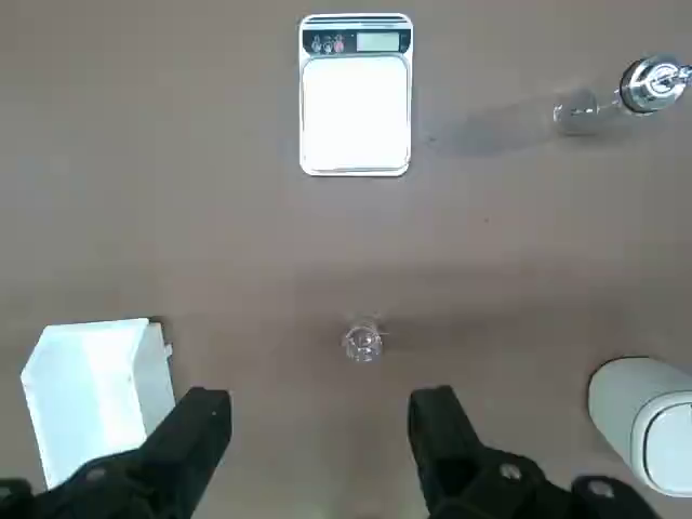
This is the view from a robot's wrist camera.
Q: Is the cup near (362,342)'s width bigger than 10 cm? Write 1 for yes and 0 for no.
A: 0
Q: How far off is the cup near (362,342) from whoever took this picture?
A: Around 63.4 cm.
